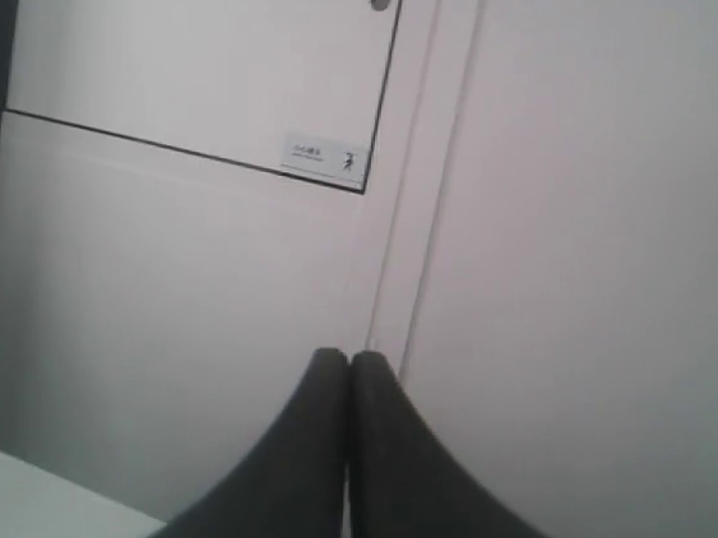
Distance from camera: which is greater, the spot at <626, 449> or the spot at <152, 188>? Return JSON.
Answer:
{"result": "spot at <152, 188>"}
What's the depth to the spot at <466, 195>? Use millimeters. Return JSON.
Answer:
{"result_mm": 972}
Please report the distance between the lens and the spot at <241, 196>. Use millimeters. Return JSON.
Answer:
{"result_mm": 1121}
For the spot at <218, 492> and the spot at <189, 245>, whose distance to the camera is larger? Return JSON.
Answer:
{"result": "spot at <189, 245>"}
